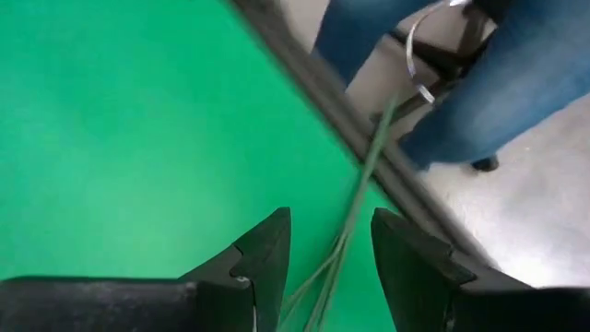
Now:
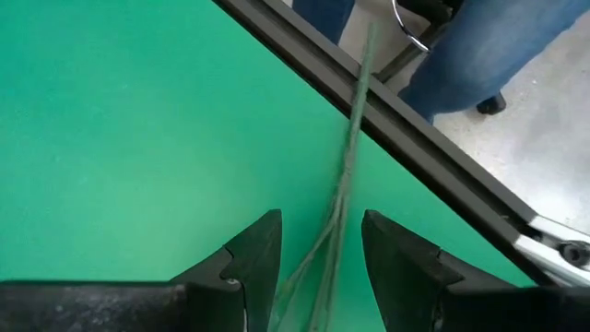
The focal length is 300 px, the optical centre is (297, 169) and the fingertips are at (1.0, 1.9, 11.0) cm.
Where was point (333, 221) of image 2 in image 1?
[334, 255]
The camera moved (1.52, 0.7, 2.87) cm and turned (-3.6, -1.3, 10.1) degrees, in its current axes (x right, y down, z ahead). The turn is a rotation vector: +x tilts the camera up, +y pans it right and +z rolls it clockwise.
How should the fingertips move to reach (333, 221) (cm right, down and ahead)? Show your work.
In image 1: (334, 255)
Lens distortion: small
Corrected for the turn = (334, 255) rotated by (3.6, 1.3, -10.1) degrees = (353, 227)
Disparity in x = 353 - 333 = 20 px
Pixels from centre = 353 - 297 = 56 px
Depth = (focal length * move right - pixels from centre * move ahead) / disparity = (300 * 1.52 - 56 * 2.87) / 20 = (456 - 160.72) / 20 = 295.28 / 20 = 14.8 cm
Right of the camera = (x - centre x) * depth / focal length = (333 - 297) * 14.8 / 300 = 1.8 cm
Down from the camera = (y - centre y) * depth / focal length = (221 - 169) * 14.8 / 300 = 2.6 cm
Offset = (right, down, depth) - fingertips = (1.8, 2.6, 14.8) - (1.0, 1.9, 11.0) = (0.8, 0.7, 3.8) cm
Would the fingertips close on that exact spot? no
